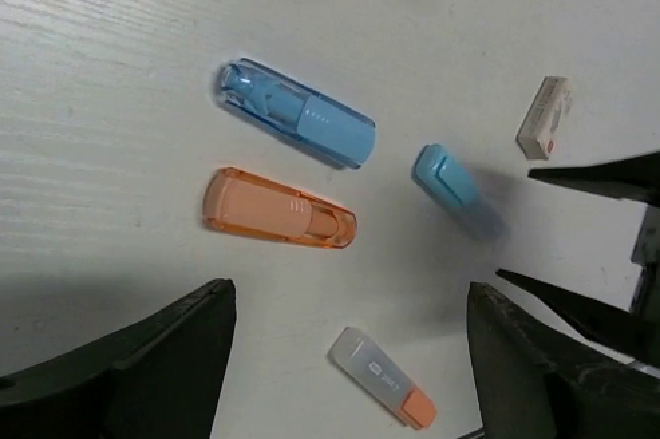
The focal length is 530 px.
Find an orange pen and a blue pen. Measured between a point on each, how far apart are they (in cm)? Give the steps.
Orange pen: at (251, 205), depth ≈ 22.5 cm
Blue pen: at (311, 118), depth ≈ 23.6 cm
Gap across the image ≈ 4.7 cm
Depth gap = 23.6 - 22.5 = 1.1 cm
Distance = sqrt(gap across the image^2 + depth gap^2) = sqrt(4.7^2 + 1.1^2) = 4.8 cm
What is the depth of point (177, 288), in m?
0.225
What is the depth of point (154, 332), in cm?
10.3
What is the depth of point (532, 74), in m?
0.376
